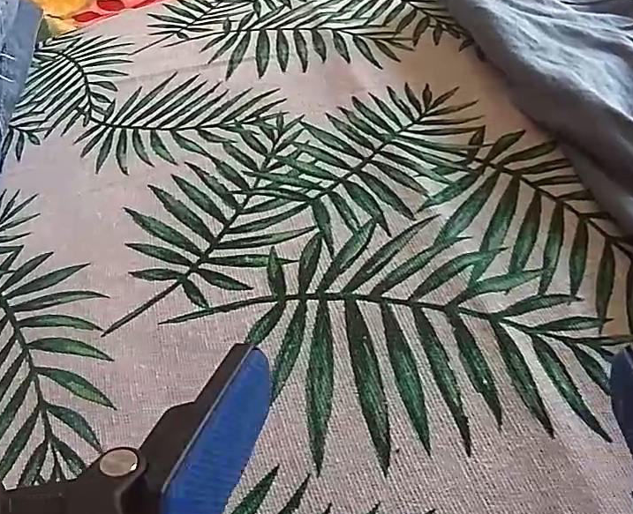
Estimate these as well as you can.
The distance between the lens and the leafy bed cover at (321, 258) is 0.188 m.
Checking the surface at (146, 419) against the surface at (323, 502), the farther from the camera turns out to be the surface at (146, 419).
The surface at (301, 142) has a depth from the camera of 0.231 m.
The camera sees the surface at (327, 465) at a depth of 0.141 m.
